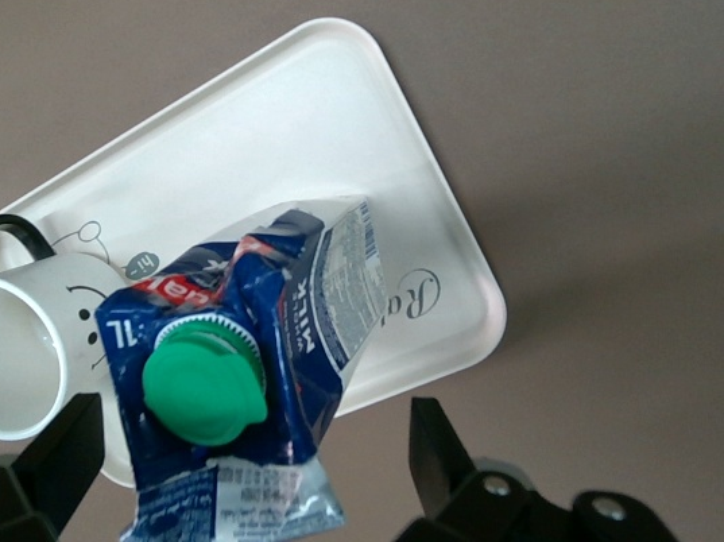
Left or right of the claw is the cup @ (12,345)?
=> Left.
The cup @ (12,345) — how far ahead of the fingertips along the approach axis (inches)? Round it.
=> 7 in.
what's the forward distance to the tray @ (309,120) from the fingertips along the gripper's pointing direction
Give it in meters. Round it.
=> 0.16 m.
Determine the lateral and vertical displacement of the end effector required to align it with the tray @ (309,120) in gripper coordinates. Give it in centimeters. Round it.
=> 2 cm to the right, then 10 cm up.
